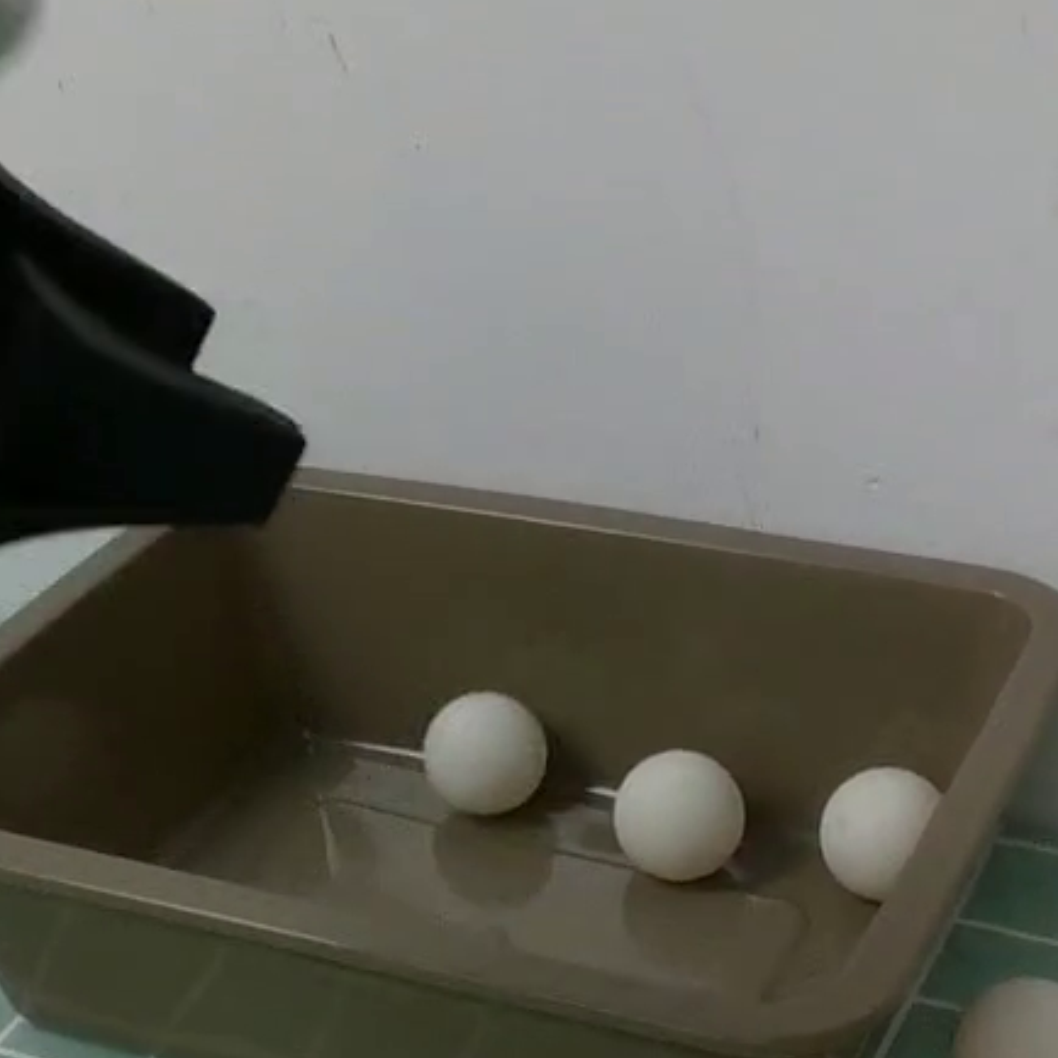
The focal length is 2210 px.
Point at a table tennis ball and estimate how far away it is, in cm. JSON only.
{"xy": [486, 737], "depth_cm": 69.9}
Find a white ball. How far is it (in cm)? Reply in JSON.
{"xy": [1027, 1029], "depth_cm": 57.3}
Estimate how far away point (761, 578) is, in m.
0.66
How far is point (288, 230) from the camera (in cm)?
69.7
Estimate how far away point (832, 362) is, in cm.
63.1
